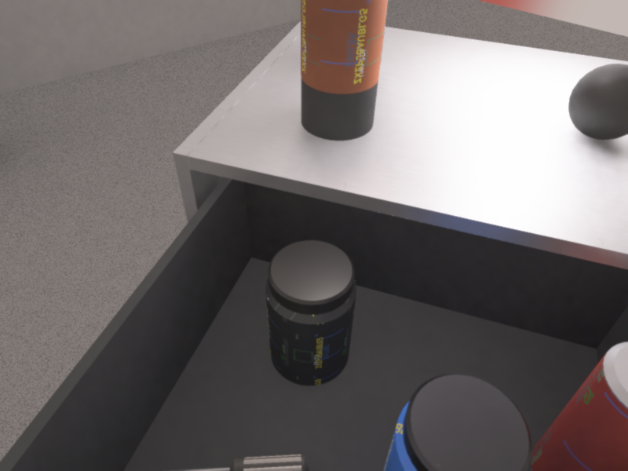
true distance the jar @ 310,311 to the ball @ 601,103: 260 millimetres
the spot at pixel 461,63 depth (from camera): 491 millimetres
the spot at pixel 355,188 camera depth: 343 millimetres
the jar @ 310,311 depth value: 335 millimetres
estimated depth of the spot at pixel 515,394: 403 millimetres
